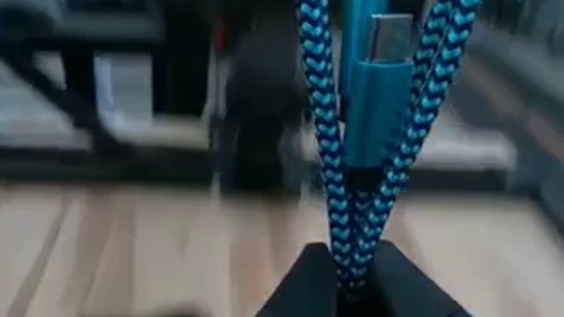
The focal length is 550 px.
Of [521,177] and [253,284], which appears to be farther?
[521,177]

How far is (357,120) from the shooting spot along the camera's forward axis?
0.085 metres

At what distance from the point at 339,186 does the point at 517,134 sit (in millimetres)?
3139

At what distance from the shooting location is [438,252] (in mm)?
608

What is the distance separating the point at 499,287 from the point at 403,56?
54.9 centimetres

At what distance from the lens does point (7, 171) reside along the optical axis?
2.046 ft

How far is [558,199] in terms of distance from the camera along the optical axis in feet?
2.307

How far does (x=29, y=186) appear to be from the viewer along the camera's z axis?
62.5 cm

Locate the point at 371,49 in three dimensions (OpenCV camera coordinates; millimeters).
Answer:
(14, -17, 84)

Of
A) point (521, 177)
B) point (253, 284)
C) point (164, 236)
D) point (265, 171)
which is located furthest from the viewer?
point (521, 177)

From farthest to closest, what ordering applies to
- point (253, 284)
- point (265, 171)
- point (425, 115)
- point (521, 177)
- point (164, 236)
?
point (521, 177) → point (265, 171) → point (164, 236) → point (253, 284) → point (425, 115)

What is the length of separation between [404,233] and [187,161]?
0.913 ft

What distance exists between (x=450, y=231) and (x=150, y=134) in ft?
1.335

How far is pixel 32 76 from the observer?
0.578m

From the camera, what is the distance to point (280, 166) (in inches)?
26.25

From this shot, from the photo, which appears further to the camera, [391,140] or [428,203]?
[428,203]

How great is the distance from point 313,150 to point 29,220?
0.332 meters

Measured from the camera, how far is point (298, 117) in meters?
0.634

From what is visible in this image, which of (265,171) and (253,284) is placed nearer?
(253,284)

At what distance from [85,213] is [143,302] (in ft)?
0.507

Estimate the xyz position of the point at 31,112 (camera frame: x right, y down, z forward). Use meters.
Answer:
(-0.344, -0.063, 0.745)

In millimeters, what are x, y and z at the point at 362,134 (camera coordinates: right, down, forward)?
(13, -4, 86)

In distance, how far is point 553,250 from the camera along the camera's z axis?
2.092 feet
